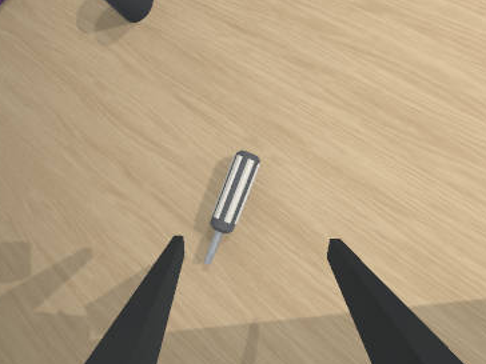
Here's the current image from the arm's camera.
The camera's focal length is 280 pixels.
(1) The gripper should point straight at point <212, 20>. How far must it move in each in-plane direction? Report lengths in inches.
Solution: Left by 1.2 inches, up by 4.7 inches
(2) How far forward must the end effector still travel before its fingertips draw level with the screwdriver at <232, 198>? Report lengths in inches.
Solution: 3.8 inches
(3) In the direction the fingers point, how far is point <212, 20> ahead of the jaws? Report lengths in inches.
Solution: 7.6 inches
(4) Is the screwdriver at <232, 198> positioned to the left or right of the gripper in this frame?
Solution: Left
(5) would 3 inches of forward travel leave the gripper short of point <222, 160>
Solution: Yes
